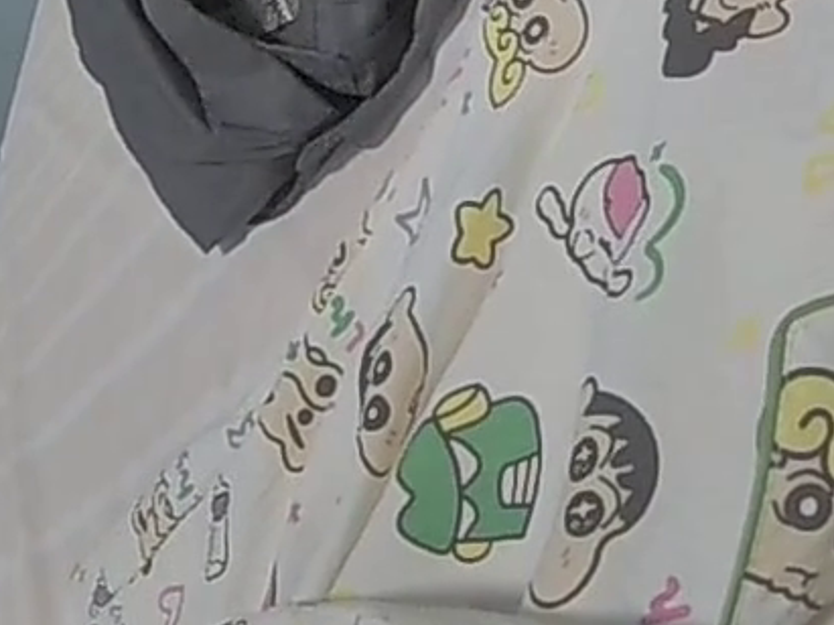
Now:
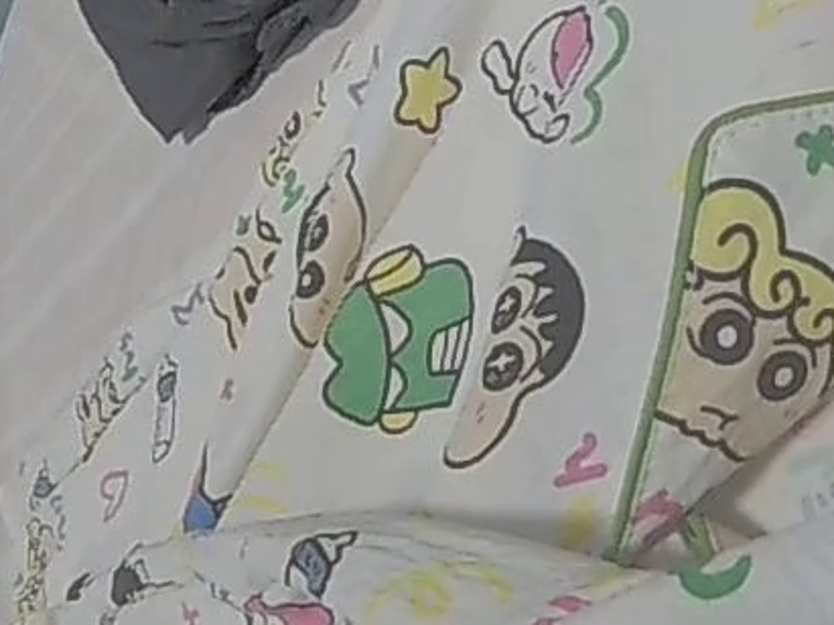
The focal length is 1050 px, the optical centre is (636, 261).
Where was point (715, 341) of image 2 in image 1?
[797, 511]
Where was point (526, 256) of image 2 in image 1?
[599, 408]
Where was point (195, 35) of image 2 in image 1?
[235, 156]
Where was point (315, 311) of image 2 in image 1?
[384, 444]
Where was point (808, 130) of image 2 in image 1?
out of view
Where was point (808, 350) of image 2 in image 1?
out of view
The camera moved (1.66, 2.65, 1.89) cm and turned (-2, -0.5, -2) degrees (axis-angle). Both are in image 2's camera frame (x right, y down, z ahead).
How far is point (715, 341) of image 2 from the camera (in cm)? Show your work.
Same point in image 1: (797, 511)
Lens distortion: small
With the camera's turn undone = (797, 511) rotated by (2, 0.5, 2) degrees = (797, 478)
Shift in y = 478 − 341 = 137 px
Pixels from centre = 478 − 261 = 217 px
Depth = (focal length × move down − pixels from centre × move ahead) / shift = (1050 × 2.65 − 217 × 1.89) / 137 = (2782.5 − 410.13) / 137 = 2372.37 / 137 = 17.3 cm
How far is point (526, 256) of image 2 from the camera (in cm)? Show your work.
Same point in image 1: (599, 408)
Lens distortion: small
With the camera's turn undone = (599, 408) rotated by (2, 0.5, 2) degrees = (604, 370)
Shift in y = 370 − 256 = 114 px
Pixels from centre = 370 − 261 = 109 px
Depth = (focal length × move down − pixels from centre × move ahead) / shift = (1050 × 2.65 − 109 × 1.89) / 114 = (2782.5 − 206.01) / 114 = 2576.49 / 114 = 22.6 cm
